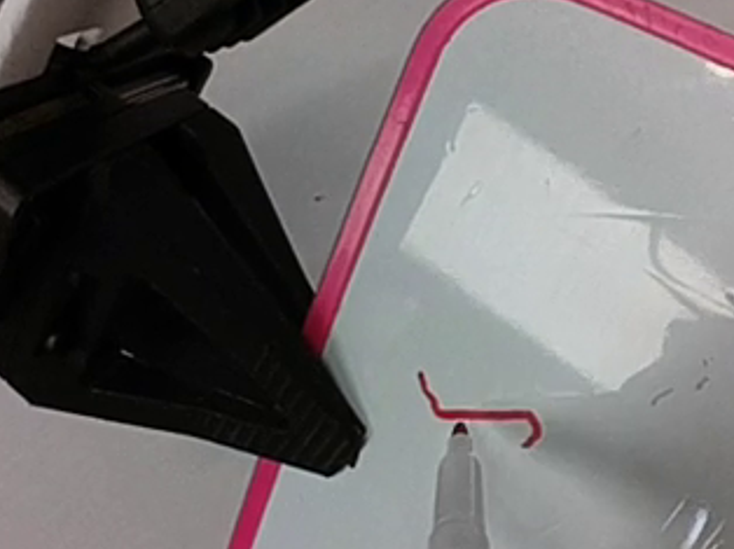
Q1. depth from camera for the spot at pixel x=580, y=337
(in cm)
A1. 15.8

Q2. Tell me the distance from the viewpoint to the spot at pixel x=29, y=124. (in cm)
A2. 15.3

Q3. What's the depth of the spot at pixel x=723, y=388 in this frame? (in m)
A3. 0.146

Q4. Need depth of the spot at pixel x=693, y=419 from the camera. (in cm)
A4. 14.9

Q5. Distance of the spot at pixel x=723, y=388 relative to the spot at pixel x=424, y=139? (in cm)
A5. 8.0

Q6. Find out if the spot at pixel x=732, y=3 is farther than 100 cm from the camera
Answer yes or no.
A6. no

